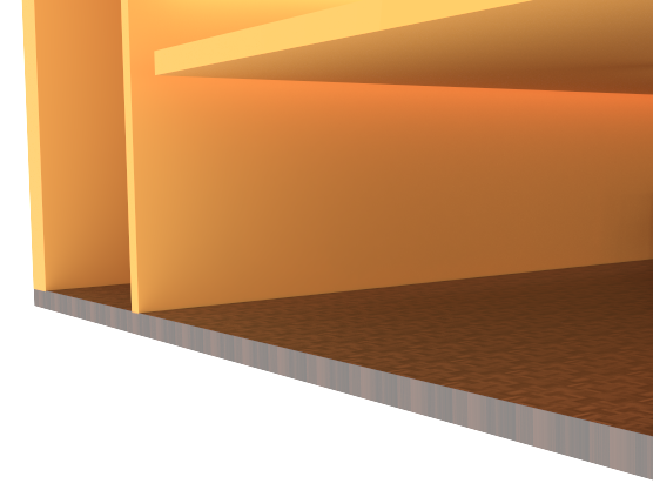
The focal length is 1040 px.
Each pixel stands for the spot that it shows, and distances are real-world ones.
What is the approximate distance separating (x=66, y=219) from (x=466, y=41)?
5.05 metres

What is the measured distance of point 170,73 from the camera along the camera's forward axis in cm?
721

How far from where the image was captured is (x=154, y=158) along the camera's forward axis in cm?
781

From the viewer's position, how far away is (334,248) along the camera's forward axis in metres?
8.75

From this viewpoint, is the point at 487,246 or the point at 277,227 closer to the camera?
the point at 277,227

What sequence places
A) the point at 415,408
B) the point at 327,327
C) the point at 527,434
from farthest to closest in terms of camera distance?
the point at 327,327 → the point at 415,408 → the point at 527,434

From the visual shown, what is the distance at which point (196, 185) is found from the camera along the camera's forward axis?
26.3 feet

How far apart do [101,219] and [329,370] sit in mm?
4621

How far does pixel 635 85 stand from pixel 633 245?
2.39 metres

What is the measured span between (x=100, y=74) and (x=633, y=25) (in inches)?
229

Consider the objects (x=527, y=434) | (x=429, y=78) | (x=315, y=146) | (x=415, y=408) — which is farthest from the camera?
(x=315, y=146)

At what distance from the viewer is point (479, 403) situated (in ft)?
15.4

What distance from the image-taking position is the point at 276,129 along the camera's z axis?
838 centimetres

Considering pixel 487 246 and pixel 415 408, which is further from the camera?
pixel 487 246

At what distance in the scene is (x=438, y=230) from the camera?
30.8ft

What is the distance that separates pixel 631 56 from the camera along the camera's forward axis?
6.62 meters

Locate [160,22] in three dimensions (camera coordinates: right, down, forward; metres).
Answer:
(-1.23, -1.65, 7.78)

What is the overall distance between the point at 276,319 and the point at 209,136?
1.64m

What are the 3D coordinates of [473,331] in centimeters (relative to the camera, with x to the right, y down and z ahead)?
(92, 54, 648)

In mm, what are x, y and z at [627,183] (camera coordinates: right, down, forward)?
(3157, -640, 10787)

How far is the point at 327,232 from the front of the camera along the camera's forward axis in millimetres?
8702

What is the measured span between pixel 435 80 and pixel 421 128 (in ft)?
3.55

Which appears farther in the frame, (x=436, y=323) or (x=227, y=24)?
(x=227, y=24)
